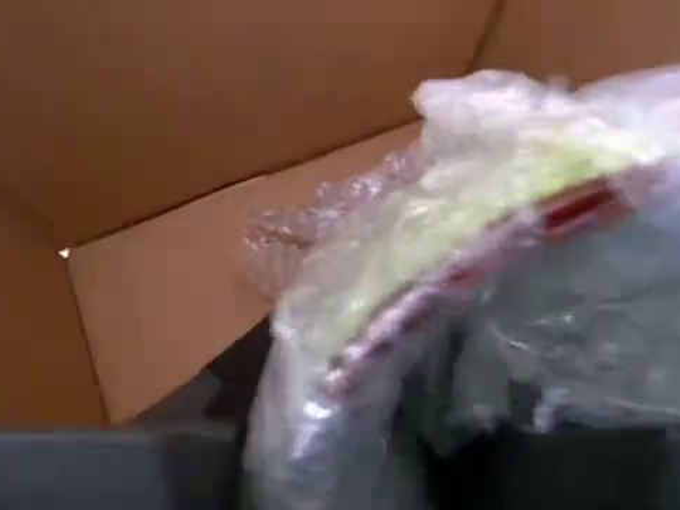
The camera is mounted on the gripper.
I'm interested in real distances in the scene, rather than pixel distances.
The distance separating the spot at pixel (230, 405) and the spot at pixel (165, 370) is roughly 16 centimetres.
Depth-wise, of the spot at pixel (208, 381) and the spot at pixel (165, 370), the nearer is the spot at pixel (208, 381).
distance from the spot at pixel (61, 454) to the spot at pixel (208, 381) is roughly 4 centimetres
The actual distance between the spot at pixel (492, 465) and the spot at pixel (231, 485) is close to 4 centimetres.
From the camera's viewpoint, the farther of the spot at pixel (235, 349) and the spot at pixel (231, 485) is the spot at pixel (235, 349).
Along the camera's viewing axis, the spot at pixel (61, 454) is 3 centimetres out.
